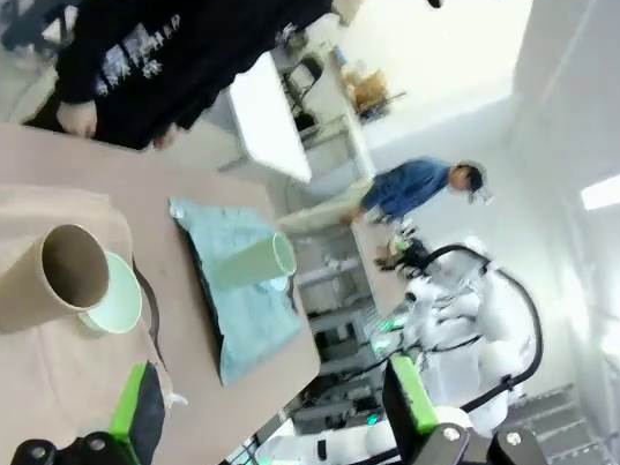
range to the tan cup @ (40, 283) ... 30.7cm
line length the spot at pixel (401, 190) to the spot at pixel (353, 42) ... 300.8cm
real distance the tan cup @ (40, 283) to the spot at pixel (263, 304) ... 71.8cm
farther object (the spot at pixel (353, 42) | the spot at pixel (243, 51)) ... the spot at pixel (353, 42)
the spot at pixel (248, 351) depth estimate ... 84.4cm
